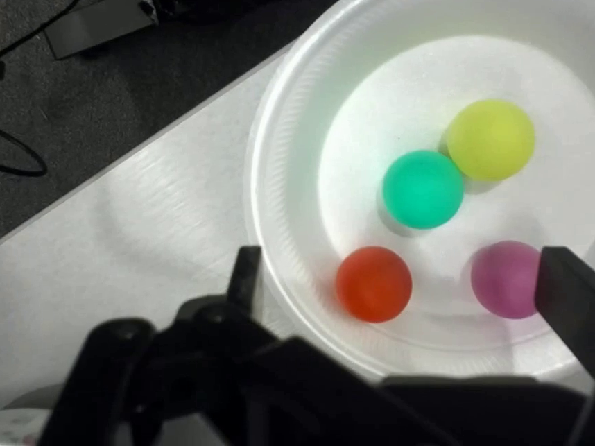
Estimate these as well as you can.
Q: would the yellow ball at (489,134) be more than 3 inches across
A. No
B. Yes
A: A. No
